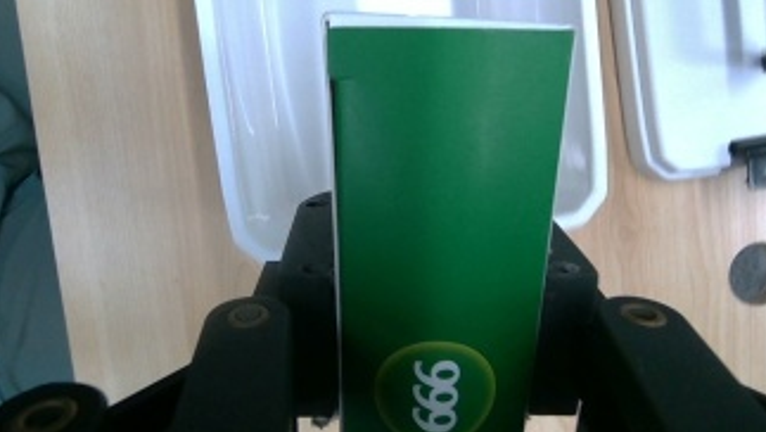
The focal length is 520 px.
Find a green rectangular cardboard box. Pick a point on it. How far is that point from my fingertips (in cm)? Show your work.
Where the fingertips would meet: pixel (414, 236), depth ≈ 11.2 cm
Green rectangular cardboard box: pixel (447, 86), depth ≈ 6.4 cm
Ahead = object depth − fingertip depth = 6.4 − 11.2 = -4.8 cm
Right of the fingertips ≈ 0.0 cm
Down from the fingertips ≈ -2.1 cm
Straight-line distance = √(ahead² + right² + down²) = √((-4.8)² + 0.0² + (-2.1)²) = 5.2 cm
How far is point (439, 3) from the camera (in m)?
0.353
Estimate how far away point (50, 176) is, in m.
0.346
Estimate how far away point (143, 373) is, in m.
0.362
